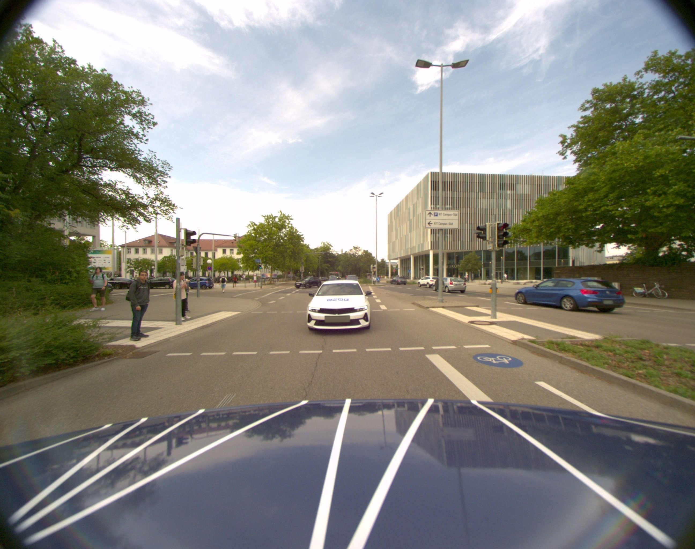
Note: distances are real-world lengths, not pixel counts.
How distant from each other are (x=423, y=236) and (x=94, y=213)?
207ft

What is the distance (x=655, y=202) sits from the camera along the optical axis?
478 inches

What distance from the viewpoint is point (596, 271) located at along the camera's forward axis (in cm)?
1971

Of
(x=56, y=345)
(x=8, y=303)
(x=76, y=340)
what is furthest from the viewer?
(x=8, y=303)

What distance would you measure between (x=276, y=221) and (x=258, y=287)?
14502 mm

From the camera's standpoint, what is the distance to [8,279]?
9148mm

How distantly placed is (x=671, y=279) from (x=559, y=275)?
7278 mm

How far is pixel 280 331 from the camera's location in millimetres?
7697

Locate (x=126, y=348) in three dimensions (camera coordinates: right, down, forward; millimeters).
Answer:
(-5375, 1716, 5891)

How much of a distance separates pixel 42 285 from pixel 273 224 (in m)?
32.1

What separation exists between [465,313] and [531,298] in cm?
502

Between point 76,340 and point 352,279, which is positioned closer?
point 76,340

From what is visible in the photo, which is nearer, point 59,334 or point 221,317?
point 59,334

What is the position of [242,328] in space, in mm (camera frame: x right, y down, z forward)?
(-3570, 1717, 8164)

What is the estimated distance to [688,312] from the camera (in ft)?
38.7

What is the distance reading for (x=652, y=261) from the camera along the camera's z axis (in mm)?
16040

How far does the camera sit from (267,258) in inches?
1422

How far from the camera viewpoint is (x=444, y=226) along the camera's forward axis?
12.2 m

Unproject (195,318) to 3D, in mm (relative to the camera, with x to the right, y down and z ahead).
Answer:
(-6145, 1660, 9748)

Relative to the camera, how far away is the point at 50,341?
4.22 metres

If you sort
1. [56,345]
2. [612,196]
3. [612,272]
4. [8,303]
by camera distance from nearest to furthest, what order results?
1. [56,345]
2. [8,303]
3. [612,196]
4. [612,272]

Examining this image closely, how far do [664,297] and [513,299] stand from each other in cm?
864

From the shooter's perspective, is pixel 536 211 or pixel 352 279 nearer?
pixel 536 211
